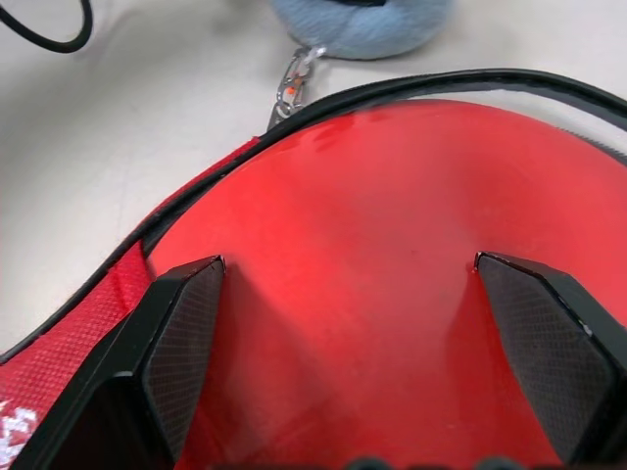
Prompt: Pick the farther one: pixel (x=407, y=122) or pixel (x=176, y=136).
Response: Pixel (x=176, y=136).

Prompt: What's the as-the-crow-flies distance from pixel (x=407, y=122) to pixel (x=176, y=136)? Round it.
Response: Roughly 8 cm.

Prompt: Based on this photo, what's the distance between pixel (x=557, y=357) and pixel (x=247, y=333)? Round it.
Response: Roughly 7 cm.

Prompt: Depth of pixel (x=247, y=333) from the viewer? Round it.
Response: Roughly 10 cm.

